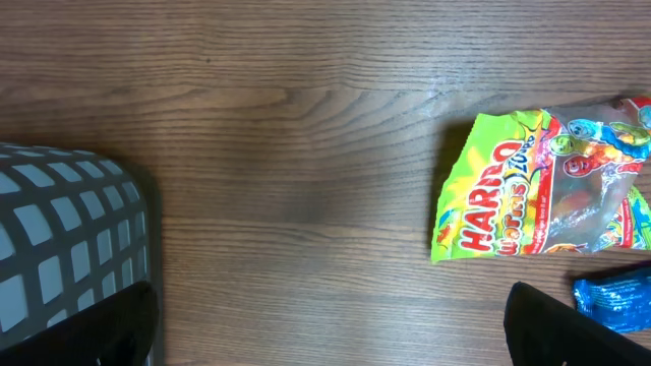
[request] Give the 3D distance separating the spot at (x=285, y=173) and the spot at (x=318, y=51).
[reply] Approximately 11.0 cm
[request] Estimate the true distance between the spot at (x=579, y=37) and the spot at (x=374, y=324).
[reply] Approximately 30.7 cm
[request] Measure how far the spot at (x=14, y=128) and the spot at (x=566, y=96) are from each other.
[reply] Approximately 50.3 cm
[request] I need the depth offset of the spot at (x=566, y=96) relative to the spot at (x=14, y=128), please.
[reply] Approximately -4.9 cm
